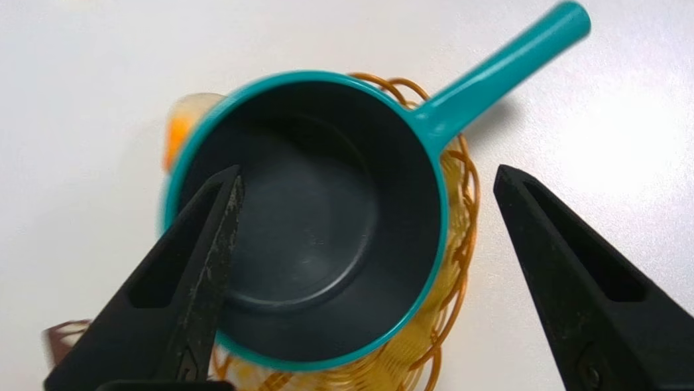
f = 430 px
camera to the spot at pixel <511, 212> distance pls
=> 0.121 m
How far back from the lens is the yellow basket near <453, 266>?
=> 0.222 m
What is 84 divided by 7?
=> 84 divided by 7 is 12.
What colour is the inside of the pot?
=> Dark grey or black
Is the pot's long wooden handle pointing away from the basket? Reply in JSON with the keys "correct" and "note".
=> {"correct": false, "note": "The handle isn't wooden; it looks like smooth plastic in the same colour as the pot's rim."}
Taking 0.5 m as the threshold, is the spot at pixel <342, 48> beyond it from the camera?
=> no
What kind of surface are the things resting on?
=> They are on a plain, pale, slightly shiny surface, like a white tabletop.
